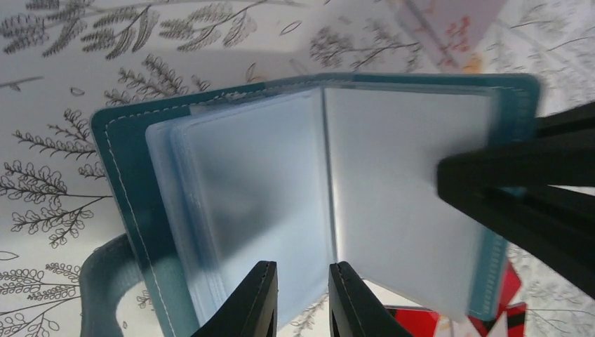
For this image, determine the depth of the spot at x=90, y=208.
A: 23.6 centimetres
B: 2.8 centimetres
C: 11.6 centimetres
D: 5.7 centimetres
Answer:
C: 11.6 centimetres
Is the spot at x=490, y=177 nearer the camera than the spot at x=391, y=303 is?
A: Yes
B: No
Answer:
A: Yes
So how far away from us is the spot at x=114, y=78 in this picture?
A: 24.4 centimetres
B: 7.7 centimetres
C: 16.6 centimetres
D: 11.3 centimetres
Answer:
D: 11.3 centimetres
From where this photo was taken, how far away is the spot at x=428, y=236?
A: 6.3 centimetres
B: 12.0 centimetres
Answer:
B: 12.0 centimetres
